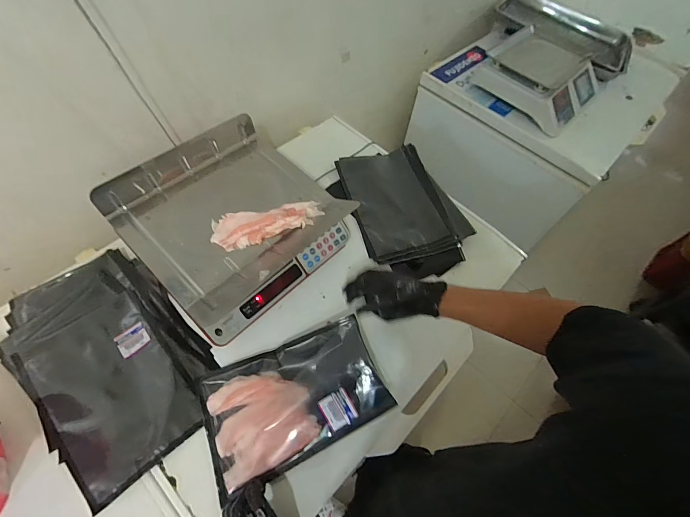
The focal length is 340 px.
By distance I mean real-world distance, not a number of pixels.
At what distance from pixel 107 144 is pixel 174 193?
0.153 metres

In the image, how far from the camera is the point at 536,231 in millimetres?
1257

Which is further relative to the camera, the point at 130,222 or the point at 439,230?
the point at 439,230

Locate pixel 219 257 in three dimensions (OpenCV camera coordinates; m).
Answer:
(-0.224, -0.001, 0.611)

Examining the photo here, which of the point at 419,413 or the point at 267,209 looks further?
the point at 267,209

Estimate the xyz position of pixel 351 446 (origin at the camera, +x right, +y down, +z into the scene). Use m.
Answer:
(0.010, 0.313, 0.571)

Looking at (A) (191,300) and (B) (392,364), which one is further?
(B) (392,364)

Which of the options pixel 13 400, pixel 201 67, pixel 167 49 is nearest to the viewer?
pixel 13 400

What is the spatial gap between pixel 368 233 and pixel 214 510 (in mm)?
570

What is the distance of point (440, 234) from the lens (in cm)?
77.5

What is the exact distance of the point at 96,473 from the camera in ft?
1.700

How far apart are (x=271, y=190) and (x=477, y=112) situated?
0.824 metres

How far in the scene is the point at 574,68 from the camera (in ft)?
3.386

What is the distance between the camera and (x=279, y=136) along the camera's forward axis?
93.6 cm

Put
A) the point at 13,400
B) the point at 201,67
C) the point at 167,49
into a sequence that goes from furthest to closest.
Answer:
the point at 201,67 → the point at 167,49 → the point at 13,400

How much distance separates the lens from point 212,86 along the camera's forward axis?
2.501 ft

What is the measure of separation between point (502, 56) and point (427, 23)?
0.287 m

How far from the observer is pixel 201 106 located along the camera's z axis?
768 millimetres

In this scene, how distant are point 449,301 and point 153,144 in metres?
0.664

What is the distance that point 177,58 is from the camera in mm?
682

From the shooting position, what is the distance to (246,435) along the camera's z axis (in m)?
0.556

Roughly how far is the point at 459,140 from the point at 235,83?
84.7 centimetres

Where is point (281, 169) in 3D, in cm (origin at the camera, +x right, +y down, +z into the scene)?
(-13.7, -19.1, 74.0)
